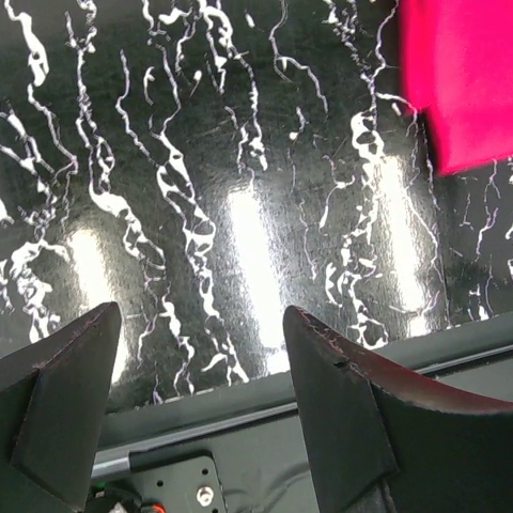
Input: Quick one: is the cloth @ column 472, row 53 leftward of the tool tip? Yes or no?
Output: No
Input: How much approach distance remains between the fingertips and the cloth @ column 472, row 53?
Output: 24.6 cm
